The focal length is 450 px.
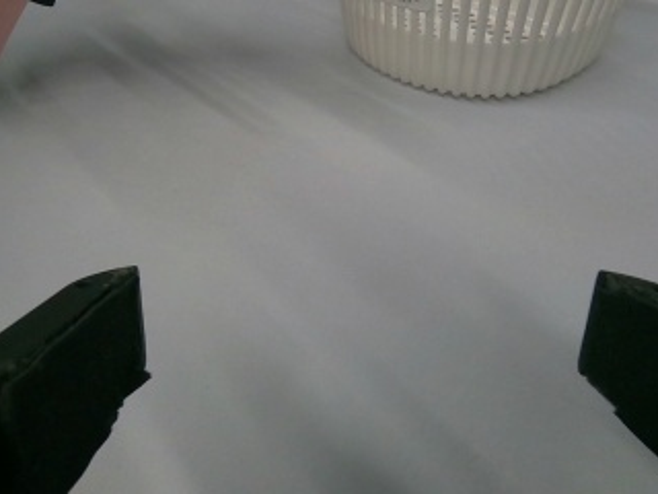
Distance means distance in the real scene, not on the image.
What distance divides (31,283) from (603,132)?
265mm

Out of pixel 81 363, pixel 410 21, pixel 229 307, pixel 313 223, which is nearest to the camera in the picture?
pixel 81 363

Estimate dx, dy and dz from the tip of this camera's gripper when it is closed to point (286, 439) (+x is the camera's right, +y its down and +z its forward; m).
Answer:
(-0.019, 0.053, 0.026)

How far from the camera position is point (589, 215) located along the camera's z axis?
7.05 inches

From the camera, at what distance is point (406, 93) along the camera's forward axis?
0.794 feet

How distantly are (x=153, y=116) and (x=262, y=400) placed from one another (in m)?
0.19

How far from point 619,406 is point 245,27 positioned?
0.32 meters

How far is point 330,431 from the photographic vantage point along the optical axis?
0.453ft

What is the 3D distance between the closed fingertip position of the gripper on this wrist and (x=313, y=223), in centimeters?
8.2

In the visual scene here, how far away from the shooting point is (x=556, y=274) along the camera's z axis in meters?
0.16

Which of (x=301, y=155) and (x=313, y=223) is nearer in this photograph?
(x=313, y=223)

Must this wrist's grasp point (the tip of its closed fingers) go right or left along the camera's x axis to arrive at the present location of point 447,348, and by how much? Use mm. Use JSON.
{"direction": "right", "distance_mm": 34}

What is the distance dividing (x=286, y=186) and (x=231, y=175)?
0.100 feet

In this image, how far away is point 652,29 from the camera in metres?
0.26

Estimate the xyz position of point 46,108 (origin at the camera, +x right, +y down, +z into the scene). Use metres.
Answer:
(-0.182, -0.090, 0.281)

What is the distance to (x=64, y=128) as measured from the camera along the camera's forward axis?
0.26 m

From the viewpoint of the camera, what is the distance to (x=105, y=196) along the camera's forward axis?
220mm

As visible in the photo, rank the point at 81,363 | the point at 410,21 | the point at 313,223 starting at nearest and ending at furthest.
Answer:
the point at 81,363 < the point at 313,223 < the point at 410,21

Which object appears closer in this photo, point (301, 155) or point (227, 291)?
point (227, 291)

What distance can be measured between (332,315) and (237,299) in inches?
1.50

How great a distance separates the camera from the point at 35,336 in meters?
0.06

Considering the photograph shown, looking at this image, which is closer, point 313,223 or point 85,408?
point 85,408

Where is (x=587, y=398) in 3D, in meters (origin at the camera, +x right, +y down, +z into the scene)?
(0.078, 0.046, 0.136)

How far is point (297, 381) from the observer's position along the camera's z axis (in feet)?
0.49

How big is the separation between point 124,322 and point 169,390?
8.3cm

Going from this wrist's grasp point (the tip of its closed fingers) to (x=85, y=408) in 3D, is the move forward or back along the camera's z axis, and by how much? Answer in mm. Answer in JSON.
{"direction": "back", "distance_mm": 44}

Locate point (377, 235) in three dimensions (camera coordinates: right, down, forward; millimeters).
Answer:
(20, -5, 184)
